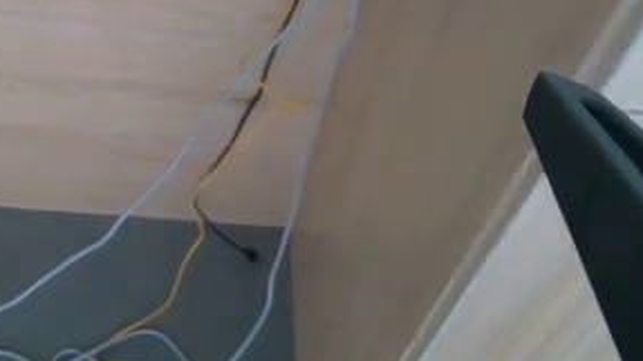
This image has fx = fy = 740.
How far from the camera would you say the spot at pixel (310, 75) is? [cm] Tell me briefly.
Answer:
Measured from the camera, the spot at pixel (310, 75) is 107.9 centimetres away.
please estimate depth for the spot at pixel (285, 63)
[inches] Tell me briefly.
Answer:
In this image, the depth of the spot at pixel (285, 63) is roughly 41.6 inches.
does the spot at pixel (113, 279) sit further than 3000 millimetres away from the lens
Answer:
no
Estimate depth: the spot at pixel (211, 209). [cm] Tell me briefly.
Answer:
The estimated depth of the spot at pixel (211, 209) from the camera is 131.6 centimetres.
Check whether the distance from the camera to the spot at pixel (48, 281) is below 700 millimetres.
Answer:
no
